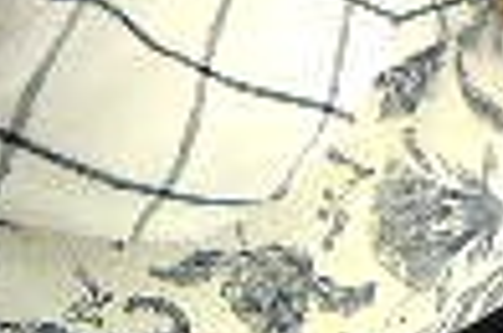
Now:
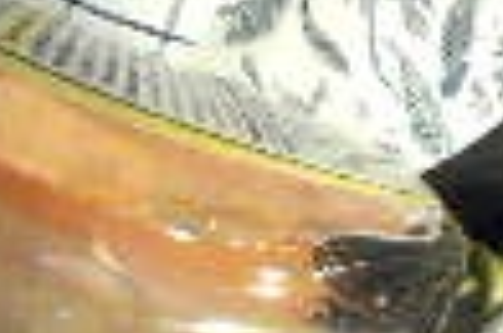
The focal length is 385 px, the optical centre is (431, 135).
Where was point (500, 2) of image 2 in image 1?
out of view
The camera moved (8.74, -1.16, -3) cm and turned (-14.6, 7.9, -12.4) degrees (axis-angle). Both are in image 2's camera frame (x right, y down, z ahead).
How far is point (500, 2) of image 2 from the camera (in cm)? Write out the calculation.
Same point in image 1: out of view, so can't triangulate
Depth ≈ 31.7 cm
